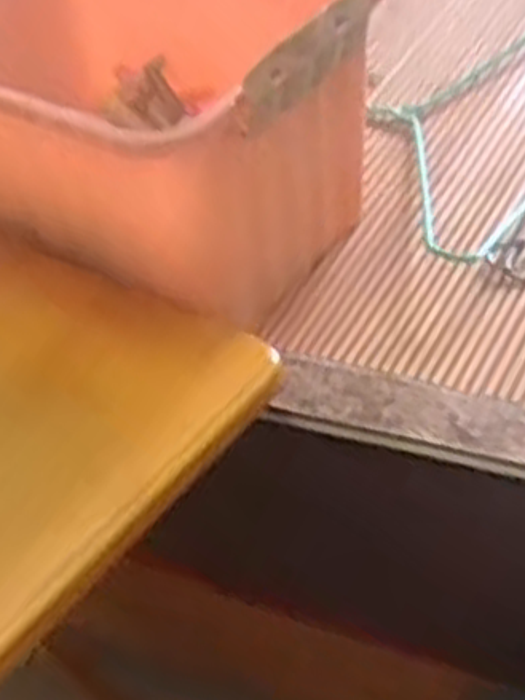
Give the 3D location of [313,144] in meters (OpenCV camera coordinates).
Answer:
(0.031, -0.123, 0.669)

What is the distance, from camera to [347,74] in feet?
2.17

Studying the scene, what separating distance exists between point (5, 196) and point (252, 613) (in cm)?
34.8

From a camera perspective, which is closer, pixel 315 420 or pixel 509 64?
pixel 315 420

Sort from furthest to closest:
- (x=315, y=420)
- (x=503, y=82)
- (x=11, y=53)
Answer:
(x=503, y=82), (x=11, y=53), (x=315, y=420)

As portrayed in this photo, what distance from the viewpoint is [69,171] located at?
2.036 ft

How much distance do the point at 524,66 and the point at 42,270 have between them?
1.554 feet

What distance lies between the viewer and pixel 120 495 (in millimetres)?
563

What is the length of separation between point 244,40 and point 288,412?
10.99 inches

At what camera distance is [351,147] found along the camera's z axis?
71.9 centimetres

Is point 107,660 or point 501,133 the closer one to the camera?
point 501,133

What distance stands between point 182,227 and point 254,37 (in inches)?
8.75

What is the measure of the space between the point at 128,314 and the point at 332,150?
0.17 m

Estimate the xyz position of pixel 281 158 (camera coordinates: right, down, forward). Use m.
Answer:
(0.011, -0.109, 0.641)

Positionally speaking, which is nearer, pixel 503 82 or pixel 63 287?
pixel 63 287

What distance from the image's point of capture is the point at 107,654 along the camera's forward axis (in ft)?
3.05

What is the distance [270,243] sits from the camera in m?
0.68

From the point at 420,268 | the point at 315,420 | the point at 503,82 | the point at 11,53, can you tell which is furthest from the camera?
the point at 503,82

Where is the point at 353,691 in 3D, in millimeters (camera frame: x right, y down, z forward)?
(69, 259, 842)

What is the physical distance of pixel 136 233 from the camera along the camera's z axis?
2.050 ft

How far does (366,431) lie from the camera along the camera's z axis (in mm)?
625

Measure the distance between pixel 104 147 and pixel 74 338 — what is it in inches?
4.58

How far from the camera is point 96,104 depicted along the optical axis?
0.82 metres
